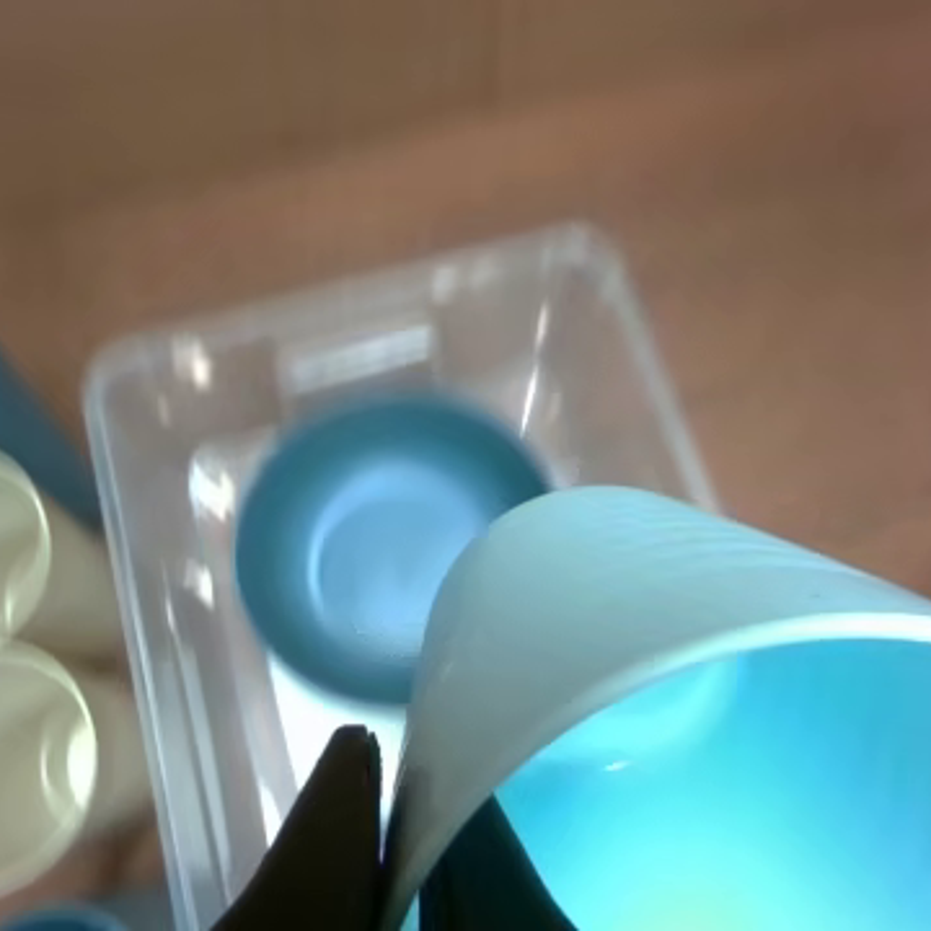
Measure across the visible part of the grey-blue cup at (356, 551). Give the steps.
Actual size: about 16.0 cm
Opposite edges: (284, 661), (455, 402)
Size in pixels = sqrt((455 - 284)^2 + (661 - 402)^2) = 310 px
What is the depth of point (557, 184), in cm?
59.9
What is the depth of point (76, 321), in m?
0.571
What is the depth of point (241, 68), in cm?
56.1
